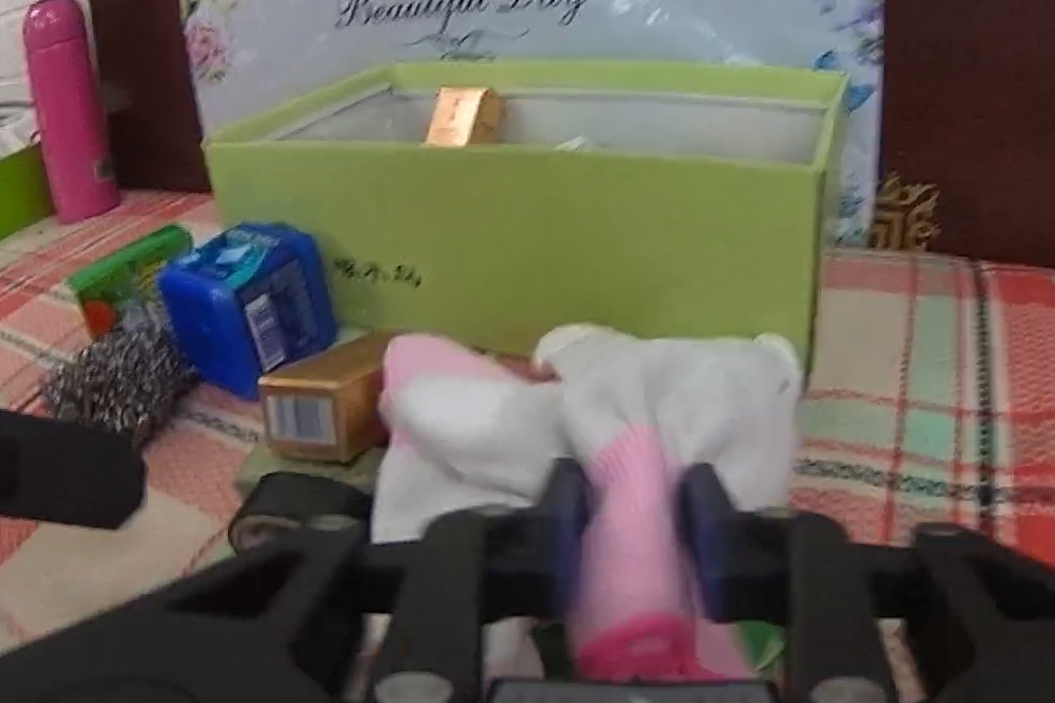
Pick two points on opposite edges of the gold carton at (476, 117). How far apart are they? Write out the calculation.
Physical size ≈ 4.0 cm
Opposite edges: (432, 117), (502, 117)
Size in pixels = 502 - 432 = 70 px
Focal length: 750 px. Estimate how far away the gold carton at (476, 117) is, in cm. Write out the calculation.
Depth = focal length × physical size / size in pixels = 750 × 4.0 / 70 = 42.9 cm
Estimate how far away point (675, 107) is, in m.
0.38
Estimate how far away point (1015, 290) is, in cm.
32.4
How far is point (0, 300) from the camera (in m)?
0.36
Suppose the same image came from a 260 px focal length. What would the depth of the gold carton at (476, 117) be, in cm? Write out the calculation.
Depth = focal length × physical size / size in pixels = 260 × 4.0 / 70 = 14.9 cm
